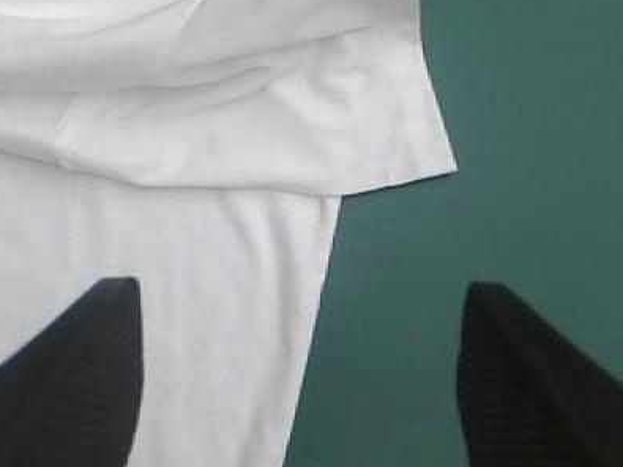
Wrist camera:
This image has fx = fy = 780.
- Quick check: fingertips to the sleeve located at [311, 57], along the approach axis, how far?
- 28.9 centimeters
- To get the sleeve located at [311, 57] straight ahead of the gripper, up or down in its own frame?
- down
